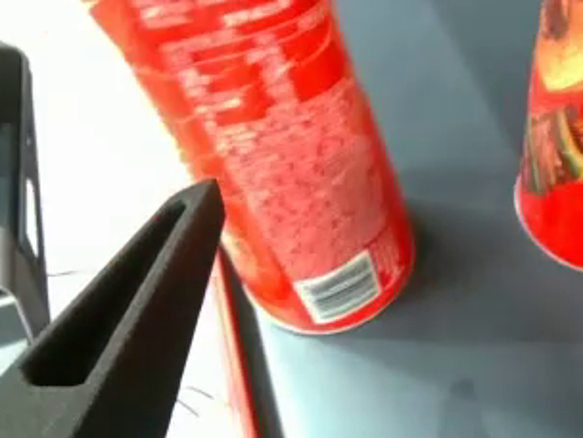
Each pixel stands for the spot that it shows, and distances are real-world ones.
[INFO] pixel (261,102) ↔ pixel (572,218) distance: 0.116 meters
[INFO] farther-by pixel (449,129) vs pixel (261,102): 0.139 meters
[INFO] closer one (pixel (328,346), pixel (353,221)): pixel (353,221)
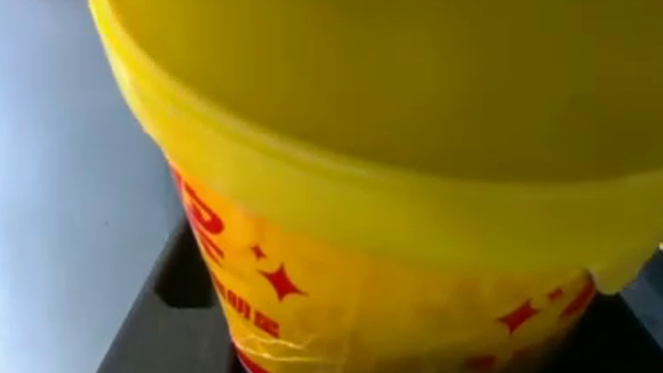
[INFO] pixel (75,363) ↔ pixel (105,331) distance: 0.018 meters
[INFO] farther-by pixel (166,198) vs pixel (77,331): 0.042 meters
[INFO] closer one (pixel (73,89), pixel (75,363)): pixel (75,363)
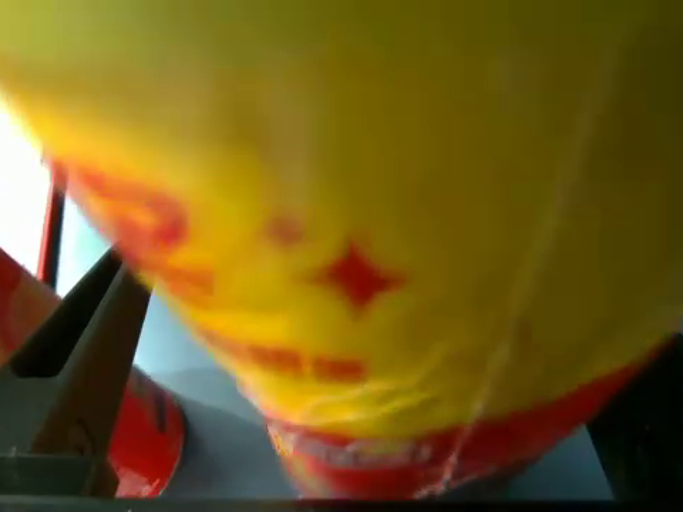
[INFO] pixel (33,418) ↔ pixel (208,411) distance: 0.153 meters
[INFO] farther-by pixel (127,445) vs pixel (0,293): 0.033 meters
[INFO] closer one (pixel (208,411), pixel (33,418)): pixel (33,418)
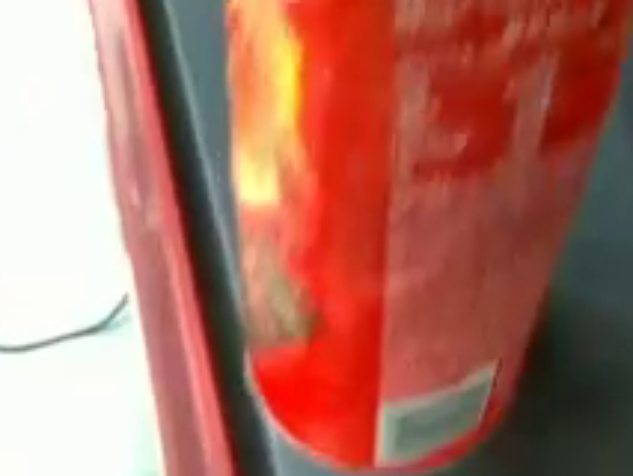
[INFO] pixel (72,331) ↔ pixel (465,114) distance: 1.245 meters
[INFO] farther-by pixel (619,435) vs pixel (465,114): 0.113 meters
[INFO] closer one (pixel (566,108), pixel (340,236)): pixel (566,108)
